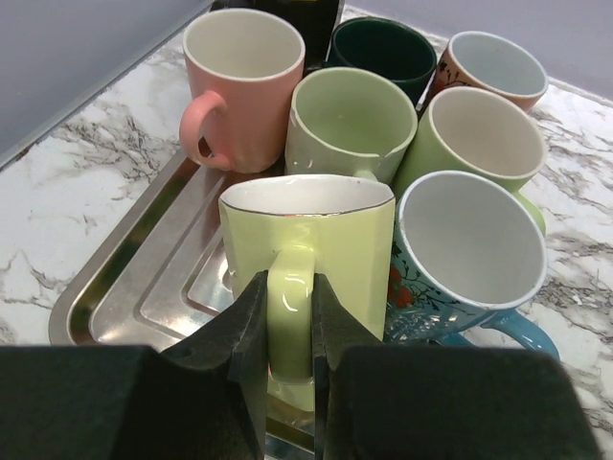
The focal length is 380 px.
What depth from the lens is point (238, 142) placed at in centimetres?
27.9

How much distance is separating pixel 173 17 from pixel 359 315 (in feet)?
1.511

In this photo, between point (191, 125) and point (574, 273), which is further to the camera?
point (574, 273)

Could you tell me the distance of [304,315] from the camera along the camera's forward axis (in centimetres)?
11.8

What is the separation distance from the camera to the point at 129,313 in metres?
0.249

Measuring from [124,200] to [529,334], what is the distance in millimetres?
289

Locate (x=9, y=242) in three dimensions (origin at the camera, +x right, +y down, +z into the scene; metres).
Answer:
(-0.214, 0.006, 0.264)

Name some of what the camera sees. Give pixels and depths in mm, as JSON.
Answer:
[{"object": "tray", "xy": [129, 278], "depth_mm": 261}, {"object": "lime mug", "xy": [316, 225], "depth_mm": 147}]

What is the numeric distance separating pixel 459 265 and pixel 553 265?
14.2 centimetres

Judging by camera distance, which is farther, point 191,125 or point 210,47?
point 210,47

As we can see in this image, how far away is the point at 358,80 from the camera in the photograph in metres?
0.278

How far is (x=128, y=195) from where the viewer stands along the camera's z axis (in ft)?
0.980

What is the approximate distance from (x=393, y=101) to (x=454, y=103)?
0.043m

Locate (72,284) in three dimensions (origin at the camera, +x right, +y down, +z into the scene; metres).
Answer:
(-0.156, 0.033, 0.245)

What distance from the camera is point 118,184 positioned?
30.3cm

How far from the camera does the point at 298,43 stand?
260 millimetres

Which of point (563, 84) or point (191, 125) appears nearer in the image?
point (191, 125)

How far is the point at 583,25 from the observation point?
0.438 m
